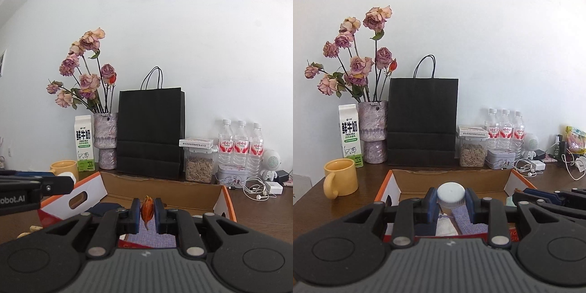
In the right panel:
- How far does the white pouch located at <446, 226> lie from the point of view of this shot? Answer in cm. Leave out the unit.
= 30.0
- How far does the seed jar located at <473, 151> lie from the point of view of this shot? Answer in cm. Leave out the unit.
= 62.0
- How far does the black paper bag located at <422, 119> lie from the point of view of this shot? Answer in cm. Leave out the unit.
= 59.8
- How far does the white cap located at <451, 192> lie from the point of view of this shot? Answer in cm. Leave out the unit.
= 12.9
- How far does the yellow mug located at <341, 177> lie from the point of view of this shot? Answer in cm. Leave out the unit.
= 37.9
- How far does point <472, 159> lie from the point of view of this shot? Answer in cm. Leave out the unit.
= 62.7
